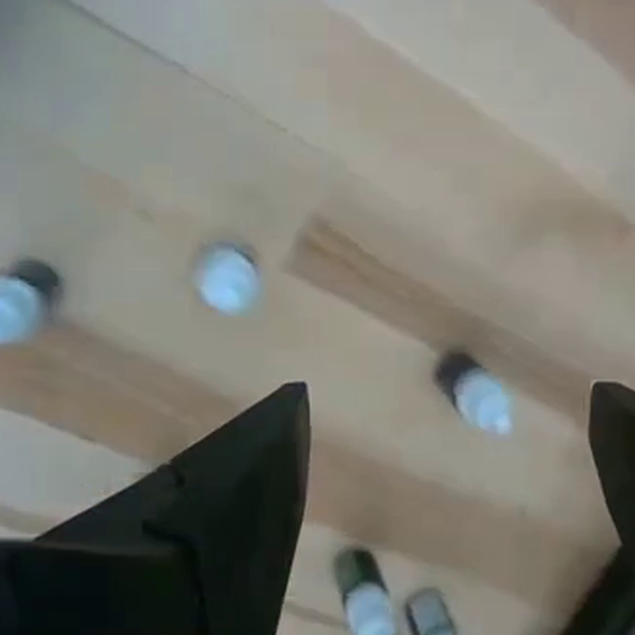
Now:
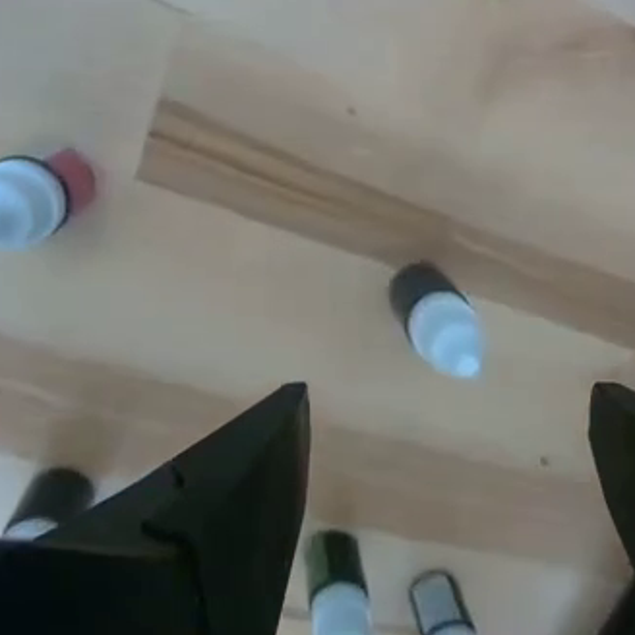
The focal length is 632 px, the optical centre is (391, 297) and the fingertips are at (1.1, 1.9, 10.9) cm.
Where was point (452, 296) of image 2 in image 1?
[484, 376]
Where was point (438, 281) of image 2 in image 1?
[473, 365]
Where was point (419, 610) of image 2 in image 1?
[415, 619]
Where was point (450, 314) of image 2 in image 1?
[486, 389]
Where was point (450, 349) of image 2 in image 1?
[490, 413]
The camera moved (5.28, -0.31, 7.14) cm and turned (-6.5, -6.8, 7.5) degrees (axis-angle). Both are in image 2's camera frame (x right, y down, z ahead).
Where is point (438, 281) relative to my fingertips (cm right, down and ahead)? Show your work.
Same point in image 1: (473, 365)
Lens distortion: small
Without the rotation = (473, 365) rotated by (6.5, 6.8, -7.5) degrees = (554, 277)
Parallax in x = 554 - 438 = 116 px
Pixels from centre = 554 - 391 = 163 px
Depth = (focal length * move right - pixels from centre * move ahead) / parallax = (632 * 5.28 - 163 * 7.14) / 116 = (3336.96 - 1163.82) / 116 = 2173.14 / 116 = 18.7 cm
Right of the camera = (x - centre x) * depth / focal length = (438 - 391) * 18.7 / 632 = 1.4 cm
Down from the camera = (y - centre y) * depth / focal length = (281 - 297) * 18.7 / 632 = -0.5 cm
Offset = (right, down, depth) - fingertips = (1.4, -0.5, 18.7) - (1.1, 1.9, 10.9) = (0.3, -2.4, 7.8) cm
Between the fingers? no
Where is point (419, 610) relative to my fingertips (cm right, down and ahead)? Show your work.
Same point in image 1: (415, 619)
Lens distortion: small
Without the rotation = (415, 619) rotated by (6.5, 6.8, -7.5) degrees = (524, 527)
Parallax in x = 524 - 419 = 105 px
Pixels from centre = 524 - 391 = 133 px
Depth = (focal length * move right - pixels from centre * move ahead) / parallax = (632 * 5.28 - 133 * 7.14) / 105 = (3336.96 - 949.62) / 105 = 2387.34 / 105 = 22.7 cm
Right of the camera = (x - centre x) * depth / focal length = (419 - 391) * 22.7 / 632 = 1.0 cm
Down from the camera = (y - centre y) * depth / focal length = (610 - 297) * 22.7 / 632 = 11.2 cm
Offset = (right, down, depth) - fingertips = (1.0, 11.2, 22.7) - (1.1, 1.9, 10.9) = (-0.1, 9.3, 11.8) cm
Between the fingers? no
